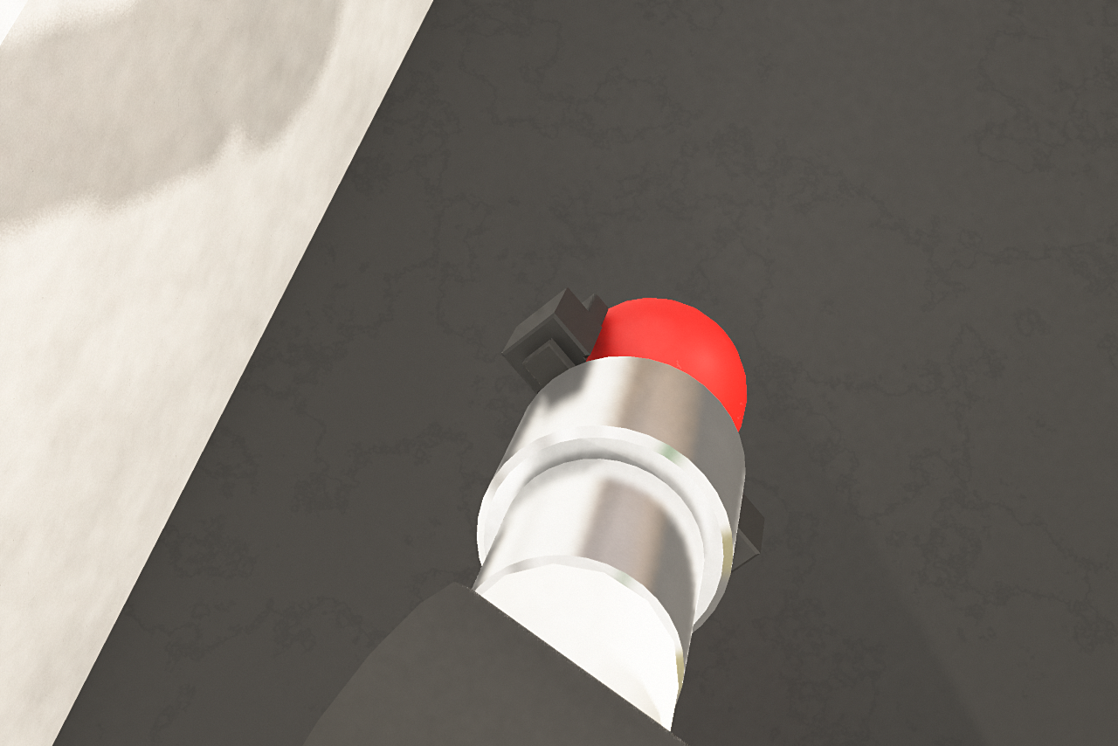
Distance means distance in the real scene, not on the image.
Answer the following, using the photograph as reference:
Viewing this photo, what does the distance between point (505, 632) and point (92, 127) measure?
0.398m

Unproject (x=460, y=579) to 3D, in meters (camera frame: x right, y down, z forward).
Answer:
(-0.052, 0.108, 0.907)

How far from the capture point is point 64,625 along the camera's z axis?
836 millimetres

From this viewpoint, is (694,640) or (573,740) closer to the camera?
(573,740)

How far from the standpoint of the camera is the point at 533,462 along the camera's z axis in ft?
1.593

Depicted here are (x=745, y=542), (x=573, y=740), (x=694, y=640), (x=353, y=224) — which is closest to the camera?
(x=573, y=740)

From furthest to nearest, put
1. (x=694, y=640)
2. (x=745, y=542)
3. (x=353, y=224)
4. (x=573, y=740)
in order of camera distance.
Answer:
1. (x=353, y=224)
2. (x=694, y=640)
3. (x=745, y=542)
4. (x=573, y=740)

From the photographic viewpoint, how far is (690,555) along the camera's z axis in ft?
1.517

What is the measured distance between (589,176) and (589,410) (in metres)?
0.522

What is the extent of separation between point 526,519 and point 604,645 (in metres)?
0.067

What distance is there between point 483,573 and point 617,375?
102 millimetres

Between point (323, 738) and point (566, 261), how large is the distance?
655mm

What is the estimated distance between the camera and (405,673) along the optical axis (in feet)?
1.125

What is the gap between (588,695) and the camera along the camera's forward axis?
35.5 cm

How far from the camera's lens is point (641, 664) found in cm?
39.7

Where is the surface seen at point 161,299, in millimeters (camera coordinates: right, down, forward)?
(-187, -35, 811)

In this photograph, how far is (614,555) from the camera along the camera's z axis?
0.427m

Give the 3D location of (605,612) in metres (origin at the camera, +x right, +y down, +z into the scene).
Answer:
(0.011, 0.056, 0.404)

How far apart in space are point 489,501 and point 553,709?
0.151 metres

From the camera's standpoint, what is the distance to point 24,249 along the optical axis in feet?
2.188

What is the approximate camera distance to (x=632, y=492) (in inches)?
18.21

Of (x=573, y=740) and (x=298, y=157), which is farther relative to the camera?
(x=298, y=157)
